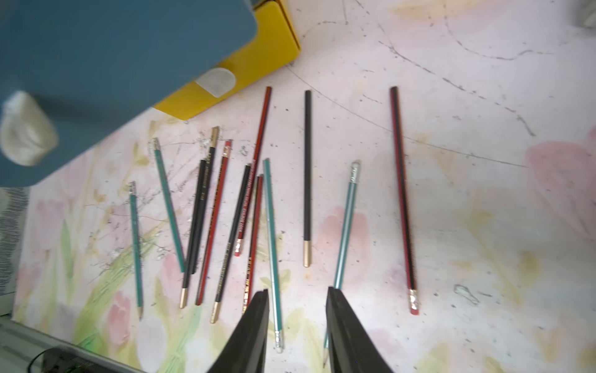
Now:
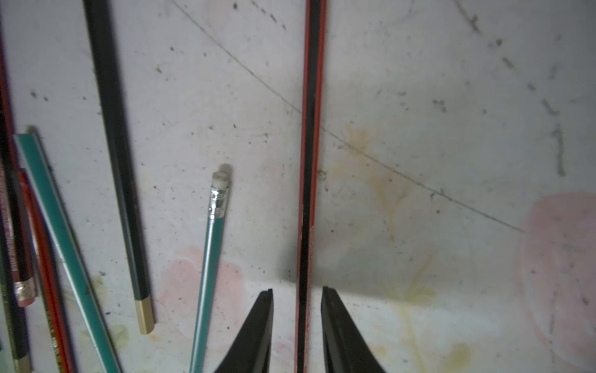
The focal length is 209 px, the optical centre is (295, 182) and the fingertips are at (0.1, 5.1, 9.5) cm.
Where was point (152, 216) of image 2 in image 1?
[316, 192]
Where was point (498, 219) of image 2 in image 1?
[510, 163]
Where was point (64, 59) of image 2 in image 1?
[287, 130]
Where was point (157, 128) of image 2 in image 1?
[324, 149]
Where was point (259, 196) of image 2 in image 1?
[374, 172]
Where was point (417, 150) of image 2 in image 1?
[452, 137]
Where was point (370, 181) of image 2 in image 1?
[432, 155]
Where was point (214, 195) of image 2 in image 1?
[353, 170]
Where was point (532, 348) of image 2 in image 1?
[580, 246]
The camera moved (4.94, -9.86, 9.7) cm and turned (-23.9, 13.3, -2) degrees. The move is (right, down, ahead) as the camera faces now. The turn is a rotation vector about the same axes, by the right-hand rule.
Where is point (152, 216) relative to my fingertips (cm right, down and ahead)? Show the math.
In image 1: (316, 192)
Lens distortion: small
Corrected for the turn = (316, 192) rotated by (23.9, -13.3, 2) degrees = (268, 100)
Shift in x = 268 − 152 = 116 px
Pixels from centre = 268 − 295 = -27 px
Depth = (focal length × move right − pixels from centre × move ahead) ÷ shift = (209 × 4.94 − (-27) × 9.7) ÷ 116 = (1032.46 − (-261.9)) ÷ 116 = 1294.36 ÷ 116 = 11.2 cm
Right of the camera = (x − centre x) × depth ÷ focal length = (152 − 295) × 11.2 ÷ 209 = -7.7 cm
Down from the camera = (y − centre y) × depth ÷ focal length = (216 − 182) × 11.2 ÷ 209 = 1.8 cm
Offset = (right, down, depth) − fingertips = (-7.7, 1.8, 11.2) − (0.1, 5.1, 9.5) = (-7.8, -3.3, 1.7) cm
Is that point where the fingertips would close? no
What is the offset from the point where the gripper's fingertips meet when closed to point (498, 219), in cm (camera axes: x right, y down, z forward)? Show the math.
In image 1: (510, 163)
Lens distortion: small
Corrected for the turn = (510, 163) rotated by (23.9, -13.3, 2) degrees = (447, 86)
Shift in y = 86 − 219 = -133 px
Pixels from centre = 86 − 182 = -96 px
Depth = (focal length × move down − pixels from centre × move ahead) ÷ shift = (209 × (-9.86) − (-96) × 9.7) ÷ (-133) = (-2060.74 − (-931.2)) ÷ (-133) = -1129.54 ÷ (-133) = 8.5 cm
Right of the camera = (x − centre x) × depth ÷ focal length = (498 − 295) × 8.5 ÷ 209 = 8.3 cm
Down from the camera = (y − centre y) × depth ÷ focal length = (219 − 182) × 8.5 ÷ 209 = 1.5 cm
Offset = (right, down, depth) − fingertips = (8.3, 1.5, 8.5) − (0.1, 5.1, 9.5) = (8.2, -3.6, -1.0) cm
Is that point where the fingertips would close? no
